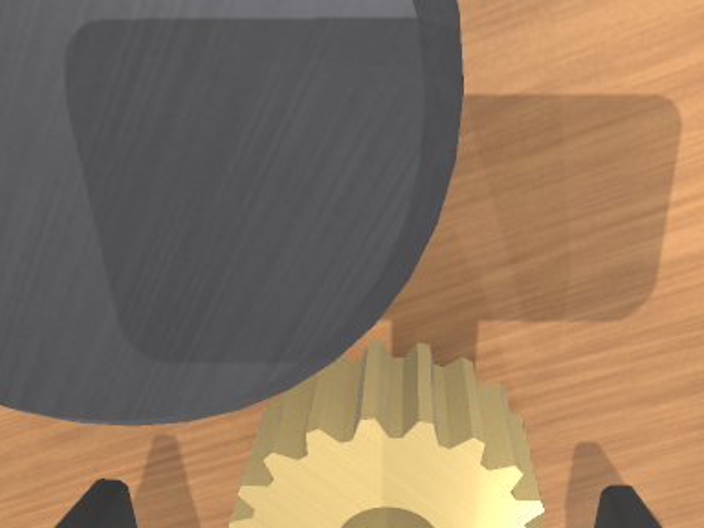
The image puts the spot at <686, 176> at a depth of 0.099m.
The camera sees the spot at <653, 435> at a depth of 0.120m.
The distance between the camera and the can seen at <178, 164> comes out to 0.068m.
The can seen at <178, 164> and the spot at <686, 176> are 0.076m apart.
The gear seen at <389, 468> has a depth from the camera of 0.100m.
